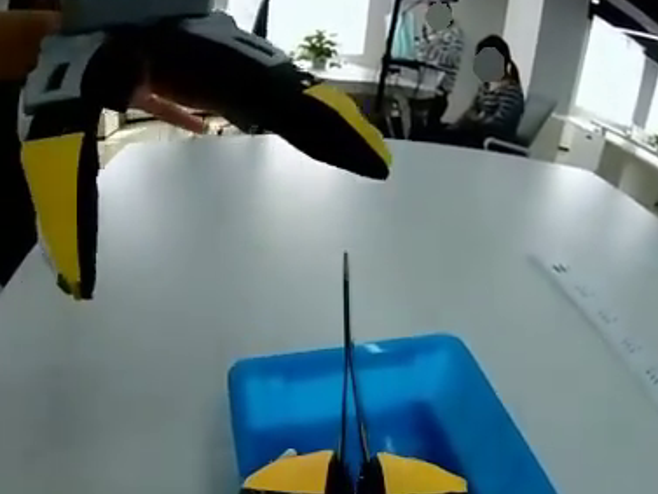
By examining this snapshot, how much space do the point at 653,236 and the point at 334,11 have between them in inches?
160.35

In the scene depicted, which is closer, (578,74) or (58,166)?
(58,166)

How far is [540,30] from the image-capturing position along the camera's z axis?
9.916ft

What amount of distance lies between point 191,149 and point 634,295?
717mm

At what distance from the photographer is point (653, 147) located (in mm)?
3387

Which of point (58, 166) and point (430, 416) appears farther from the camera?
point (430, 416)

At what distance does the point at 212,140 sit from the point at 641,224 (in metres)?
0.888

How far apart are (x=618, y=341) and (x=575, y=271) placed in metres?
0.118

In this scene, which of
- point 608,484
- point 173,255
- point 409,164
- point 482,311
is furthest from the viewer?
point 409,164

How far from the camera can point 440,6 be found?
1574mm

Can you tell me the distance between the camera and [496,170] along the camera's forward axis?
0.664m

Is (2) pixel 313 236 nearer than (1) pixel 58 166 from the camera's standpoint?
No

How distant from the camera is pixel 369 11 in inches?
141.75

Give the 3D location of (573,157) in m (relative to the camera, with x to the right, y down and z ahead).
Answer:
(2.052, -0.827, 2.592)

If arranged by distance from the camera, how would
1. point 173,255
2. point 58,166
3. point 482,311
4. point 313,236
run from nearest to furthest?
point 58,166
point 482,311
point 173,255
point 313,236

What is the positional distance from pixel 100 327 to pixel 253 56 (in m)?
0.219

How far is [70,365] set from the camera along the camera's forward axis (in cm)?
20.3

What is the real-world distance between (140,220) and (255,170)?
19.9 cm

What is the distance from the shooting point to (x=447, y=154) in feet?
2.328

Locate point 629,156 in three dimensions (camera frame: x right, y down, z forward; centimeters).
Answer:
(241.2, -83.7, 221.7)

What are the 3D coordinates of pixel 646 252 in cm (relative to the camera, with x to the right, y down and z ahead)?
(52.2, -0.9, 44.4)

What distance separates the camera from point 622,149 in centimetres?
219.8

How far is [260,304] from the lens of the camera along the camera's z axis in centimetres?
27.6
